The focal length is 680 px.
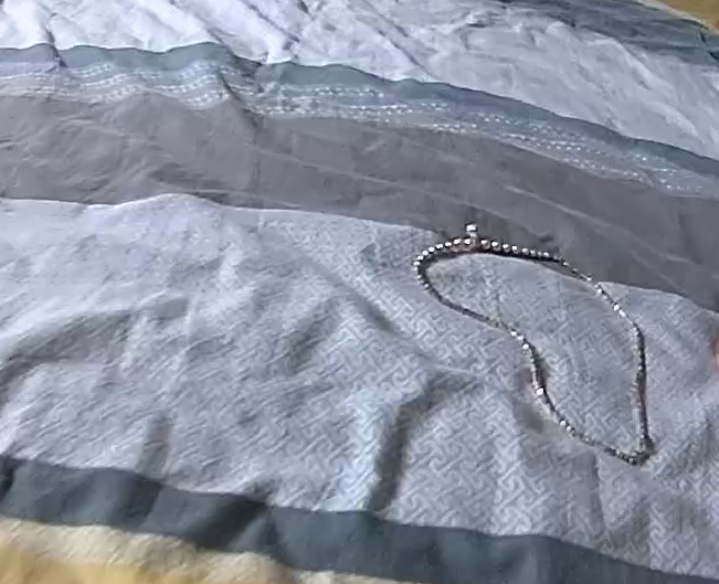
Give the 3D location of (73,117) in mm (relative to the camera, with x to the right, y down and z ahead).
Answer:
(-217, -141, 472)

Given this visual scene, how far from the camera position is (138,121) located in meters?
0.463

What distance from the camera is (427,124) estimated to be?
1.617ft

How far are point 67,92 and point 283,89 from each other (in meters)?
0.179

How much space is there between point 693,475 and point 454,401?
0.369 feet

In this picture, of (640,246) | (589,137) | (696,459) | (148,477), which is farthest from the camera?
(589,137)

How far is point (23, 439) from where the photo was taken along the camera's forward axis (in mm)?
246

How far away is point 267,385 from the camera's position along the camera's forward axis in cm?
27.4

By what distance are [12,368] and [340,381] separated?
0.484 ft

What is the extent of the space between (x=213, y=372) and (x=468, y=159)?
251mm

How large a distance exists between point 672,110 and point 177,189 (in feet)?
1.634

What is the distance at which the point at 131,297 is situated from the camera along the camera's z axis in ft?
1.016

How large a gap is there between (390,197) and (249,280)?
0.372ft

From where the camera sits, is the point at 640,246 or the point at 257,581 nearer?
the point at 257,581

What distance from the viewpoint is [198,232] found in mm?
352

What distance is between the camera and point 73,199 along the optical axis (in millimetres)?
380

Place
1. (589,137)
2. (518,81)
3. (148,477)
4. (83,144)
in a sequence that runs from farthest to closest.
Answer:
(518,81) > (589,137) > (83,144) > (148,477)

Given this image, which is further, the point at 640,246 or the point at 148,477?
the point at 640,246

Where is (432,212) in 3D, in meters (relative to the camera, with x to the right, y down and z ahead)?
(0.040, -0.046, 0.389)

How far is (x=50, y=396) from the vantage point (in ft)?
0.860

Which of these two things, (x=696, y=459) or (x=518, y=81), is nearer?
(x=696, y=459)

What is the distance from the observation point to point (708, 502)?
25.4 cm

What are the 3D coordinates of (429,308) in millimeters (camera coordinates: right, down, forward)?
(33, 8, 325)
